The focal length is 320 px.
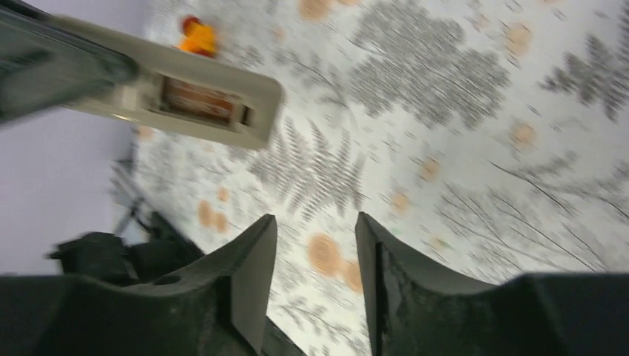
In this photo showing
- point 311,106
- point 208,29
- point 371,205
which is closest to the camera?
point 371,205

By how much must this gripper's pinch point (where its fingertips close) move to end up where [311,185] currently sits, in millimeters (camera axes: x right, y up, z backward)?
(-5, 15, -162)

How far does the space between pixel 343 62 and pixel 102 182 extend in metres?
0.64

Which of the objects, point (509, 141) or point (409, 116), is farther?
point (409, 116)

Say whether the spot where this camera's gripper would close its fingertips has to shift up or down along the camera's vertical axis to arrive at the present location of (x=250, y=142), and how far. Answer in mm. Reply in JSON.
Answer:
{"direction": "up", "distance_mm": 44}

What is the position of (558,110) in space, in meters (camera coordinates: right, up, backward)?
(0.139, 0.041, -0.182)

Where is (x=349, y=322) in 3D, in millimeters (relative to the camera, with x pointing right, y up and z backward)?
(29, -129, -292)

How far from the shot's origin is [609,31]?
167 mm

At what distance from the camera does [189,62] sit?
0.598ft

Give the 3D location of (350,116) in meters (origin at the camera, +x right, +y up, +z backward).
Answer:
(0.028, 0.056, -0.277)

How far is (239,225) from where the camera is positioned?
394 millimetres

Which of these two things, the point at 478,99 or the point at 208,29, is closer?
the point at 478,99

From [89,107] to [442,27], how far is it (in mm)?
229

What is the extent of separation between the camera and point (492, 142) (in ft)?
0.68

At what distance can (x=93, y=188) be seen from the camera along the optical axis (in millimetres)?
670

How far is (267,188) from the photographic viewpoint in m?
0.35

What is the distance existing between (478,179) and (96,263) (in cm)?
43.3

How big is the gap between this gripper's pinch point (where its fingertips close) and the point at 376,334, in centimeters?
5.7

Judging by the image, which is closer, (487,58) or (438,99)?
(487,58)

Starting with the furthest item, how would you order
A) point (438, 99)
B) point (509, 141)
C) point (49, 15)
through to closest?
point (438, 99), point (509, 141), point (49, 15)

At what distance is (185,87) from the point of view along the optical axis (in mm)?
187

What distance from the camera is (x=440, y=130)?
22.7cm

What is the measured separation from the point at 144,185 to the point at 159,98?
458mm

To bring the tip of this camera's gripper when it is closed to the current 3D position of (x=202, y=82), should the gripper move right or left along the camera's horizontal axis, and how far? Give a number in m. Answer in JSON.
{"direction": "left", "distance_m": 0.066}

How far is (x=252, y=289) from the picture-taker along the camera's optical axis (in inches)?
4.04

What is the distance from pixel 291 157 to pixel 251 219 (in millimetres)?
100

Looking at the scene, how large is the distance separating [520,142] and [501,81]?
4.0 centimetres
